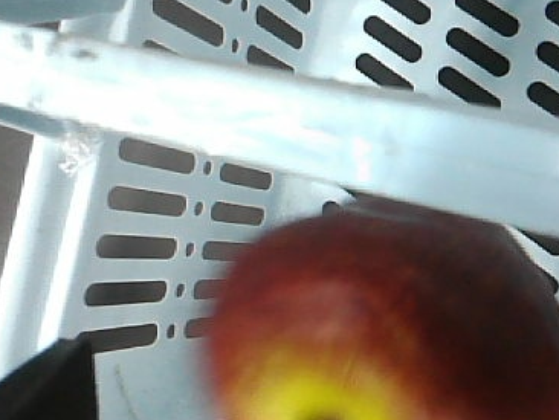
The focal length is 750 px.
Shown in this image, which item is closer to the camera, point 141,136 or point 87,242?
point 141,136

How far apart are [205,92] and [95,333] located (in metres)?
0.161

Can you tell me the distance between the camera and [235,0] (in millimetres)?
290

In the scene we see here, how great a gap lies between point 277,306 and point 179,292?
14.8 cm

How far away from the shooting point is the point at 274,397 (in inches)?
6.30

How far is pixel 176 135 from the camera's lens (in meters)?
0.128

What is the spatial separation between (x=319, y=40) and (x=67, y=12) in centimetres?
15.9

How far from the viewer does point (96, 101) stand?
5.23 inches

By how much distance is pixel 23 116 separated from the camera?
0.218 m

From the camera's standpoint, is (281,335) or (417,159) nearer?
(417,159)

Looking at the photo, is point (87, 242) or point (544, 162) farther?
point (87, 242)

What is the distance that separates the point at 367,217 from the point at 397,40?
0.201 m

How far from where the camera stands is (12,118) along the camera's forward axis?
215mm

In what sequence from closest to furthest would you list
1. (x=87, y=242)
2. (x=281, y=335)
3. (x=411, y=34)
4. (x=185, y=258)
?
(x=281, y=335)
(x=87, y=242)
(x=185, y=258)
(x=411, y=34)

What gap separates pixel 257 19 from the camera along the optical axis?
318mm

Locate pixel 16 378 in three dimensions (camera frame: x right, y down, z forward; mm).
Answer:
(-35, 22, 105)

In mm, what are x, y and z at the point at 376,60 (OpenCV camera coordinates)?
(45, -71, 353)

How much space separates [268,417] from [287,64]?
203 millimetres

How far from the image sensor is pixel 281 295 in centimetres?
16.3

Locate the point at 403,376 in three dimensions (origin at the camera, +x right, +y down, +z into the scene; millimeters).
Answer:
(24, 33, 148)

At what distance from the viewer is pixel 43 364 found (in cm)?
10.8

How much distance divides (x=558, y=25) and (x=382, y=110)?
250 millimetres

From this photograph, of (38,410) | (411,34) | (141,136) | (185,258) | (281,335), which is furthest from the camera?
(411,34)
